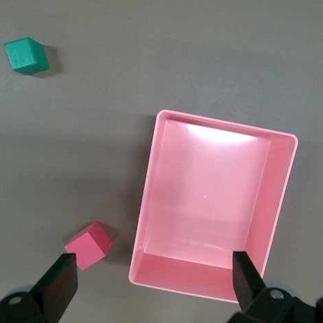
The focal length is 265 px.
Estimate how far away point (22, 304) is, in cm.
10.1
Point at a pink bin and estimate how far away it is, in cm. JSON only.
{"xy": [280, 193], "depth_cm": 45.8}
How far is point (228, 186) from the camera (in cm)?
55.0
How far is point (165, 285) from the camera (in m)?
0.488
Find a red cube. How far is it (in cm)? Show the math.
Position in the image: (89, 244)
Opposite edges: (80, 232), (99, 260)
Apparent span = √((99 - 80)² + (260 - 232)²) = 34 px
Actual span ≈ 6.7 cm
Depth = focal length × actual span / apparent span = 265 × 6.7 / 34 = 52.2 cm
